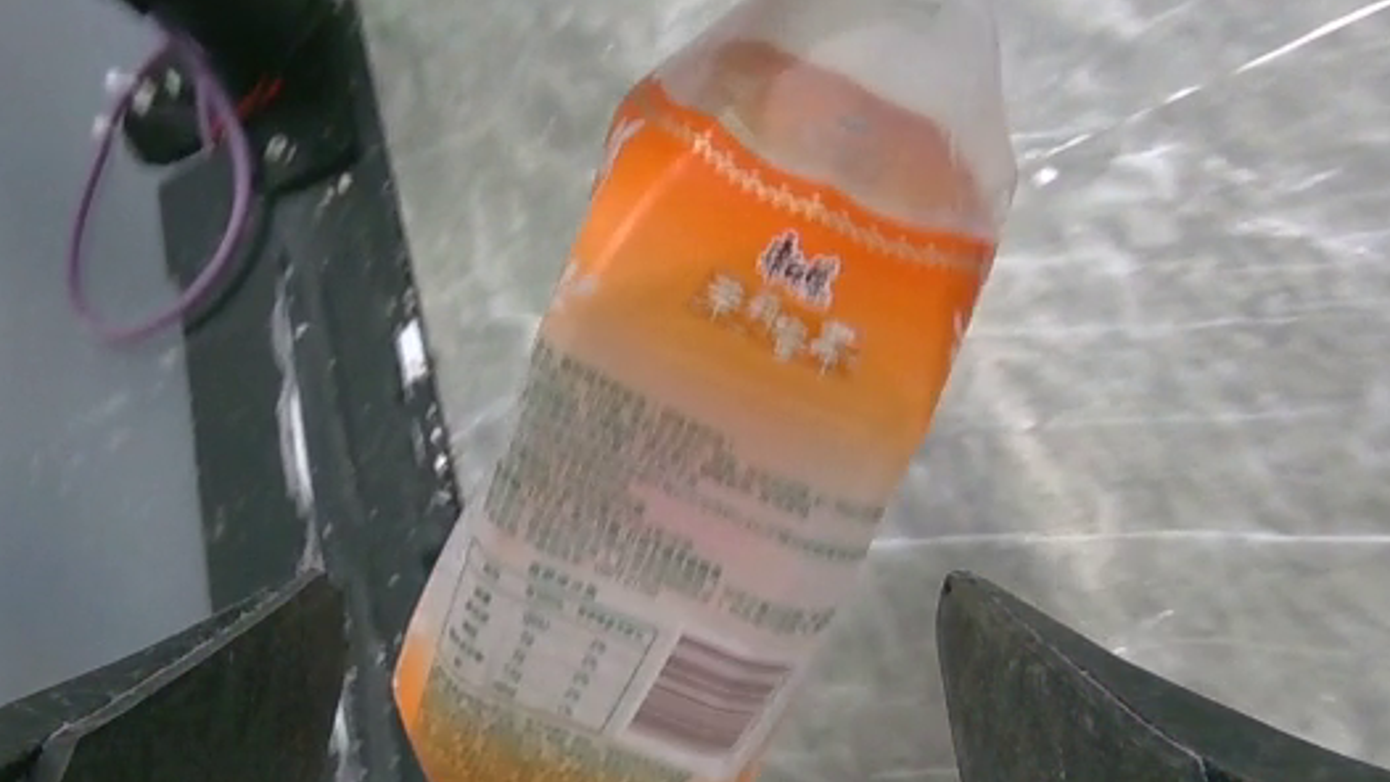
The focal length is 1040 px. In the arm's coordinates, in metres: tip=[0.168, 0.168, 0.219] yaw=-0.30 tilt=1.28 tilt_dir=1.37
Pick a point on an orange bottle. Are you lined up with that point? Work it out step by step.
Orange bottle: at (720, 450)
Where the gripper would land, going straight down: (647, 606)
Error right in the image ≈ 0.016 m
Error up in the image ≈ 0.017 m
Image right, in the arm's axes = (cos(yaw), sin(yaw)) = (cos(-0.30), sin(-0.30)) = (0.955, -0.296)
Image up, in the arm's axes = (-sin(yaw), cos(yaw)) = (0.296, 0.955)
Move = error right × image right + error up × image up = 0.016 × (0.955, -0.296) + 0.017 × (0.296, 0.955) = (0.020, 0.011) m
New position = tip + move = (0.168, 0.168) + (0.020, 0.011) = (0.188, 0.179) m
Length of the move = √(0.020² + 0.011²) = 0.023 m
Lined up (within 0.02 m)? 0.023 ≥ 0.02, so no
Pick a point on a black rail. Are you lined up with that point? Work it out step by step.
Black rail: at (342, 291)
Where the gripper would land, going straight down: (647, 606)
Error right in the image ≈ -0.224 m
Error up in the image ≈ 0.216 m
Image right, in the arm's axes = (cos(yaw), sin(yaw)) = (cos(-0.30), sin(-0.30)) = (0.955, -0.296)
Image up, in the arm's axes = (-sin(yaw), cos(yaw)) = (0.296, 0.955)
Move = error right × image right + error up × image up = -0.224 × (0.955, -0.296) + 0.216 × (0.296, 0.955) = (-0.150, 0.273) m
New position = tip + move = (0.168, 0.168) + (-0.150, 0.273) = (0.018, 0.441) m
Length of the move = √((-0.150)² + 0.273²) = 0.311 m
Lined up (within 0.02 m)? 0.311 ≥ 0.02, so no
